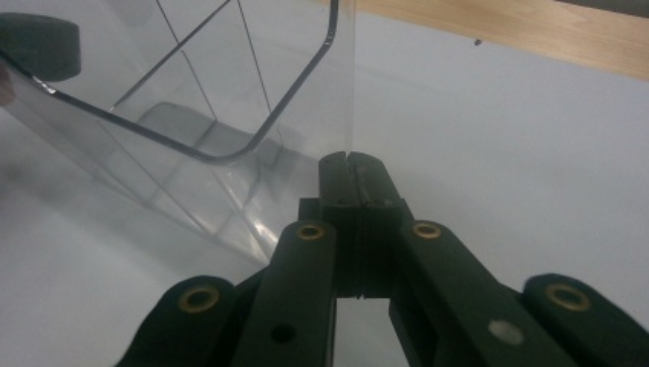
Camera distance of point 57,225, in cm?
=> Approximately 16.0 centimeters
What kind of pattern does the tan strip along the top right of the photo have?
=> It has a light wood-grain pattern.
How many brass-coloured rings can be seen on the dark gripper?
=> Four rings
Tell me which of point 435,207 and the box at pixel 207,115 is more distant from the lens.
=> The box at pixel 207,115
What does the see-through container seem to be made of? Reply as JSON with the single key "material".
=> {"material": "plastic"}
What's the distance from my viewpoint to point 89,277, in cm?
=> Approximately 14.5 centimeters
